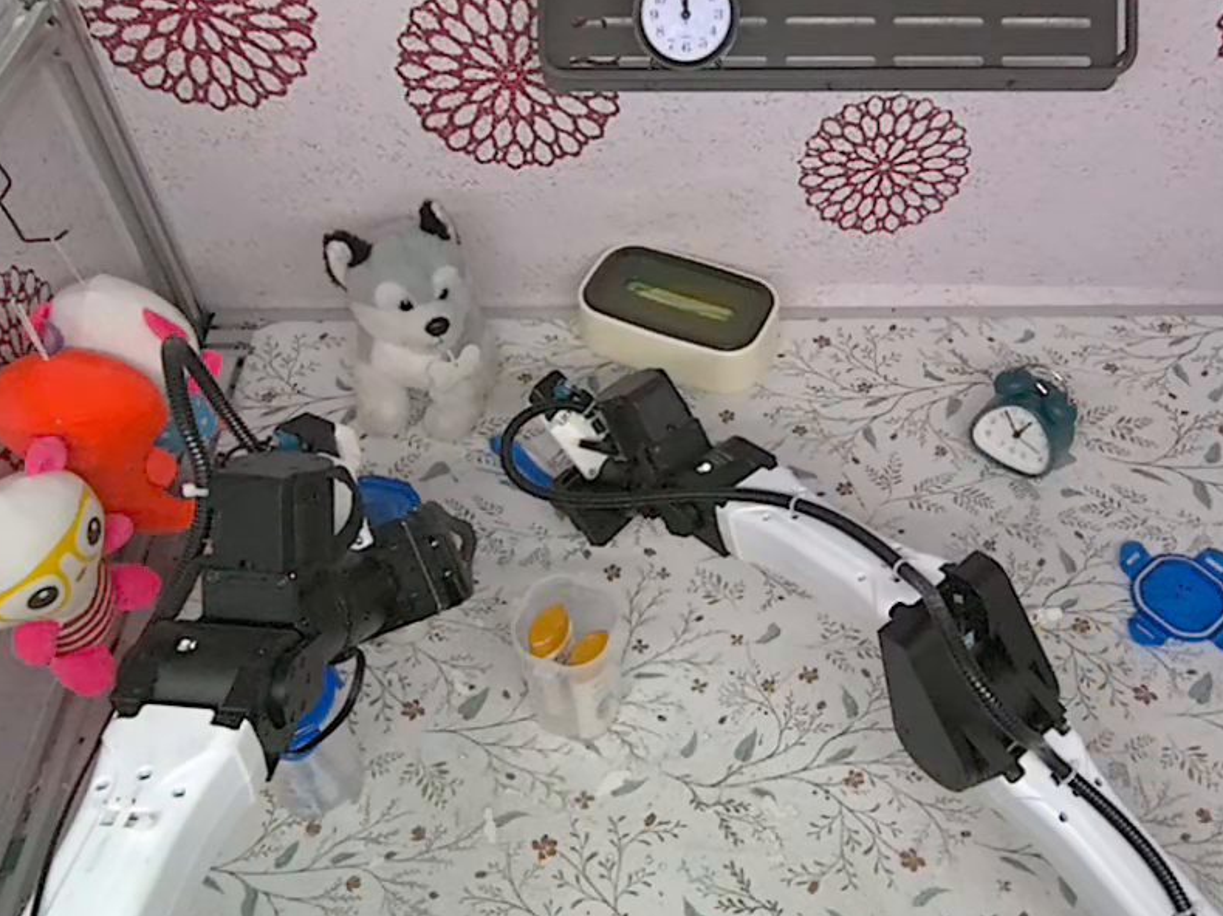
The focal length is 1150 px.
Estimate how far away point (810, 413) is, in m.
1.16
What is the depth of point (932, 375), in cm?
119.6
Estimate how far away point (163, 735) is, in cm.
52.1
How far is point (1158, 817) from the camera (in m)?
0.90
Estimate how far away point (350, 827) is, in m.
0.89
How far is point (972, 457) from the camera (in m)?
1.12
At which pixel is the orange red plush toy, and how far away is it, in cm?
(56, 410), 89.8 cm
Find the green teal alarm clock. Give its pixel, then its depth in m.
(1027, 423), 1.068 m
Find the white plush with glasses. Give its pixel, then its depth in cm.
(31, 548), 82.1 cm
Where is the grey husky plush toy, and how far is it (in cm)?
(424, 359), 105.8 cm
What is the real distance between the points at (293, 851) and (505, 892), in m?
0.17
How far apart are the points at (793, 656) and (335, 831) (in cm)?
39.1
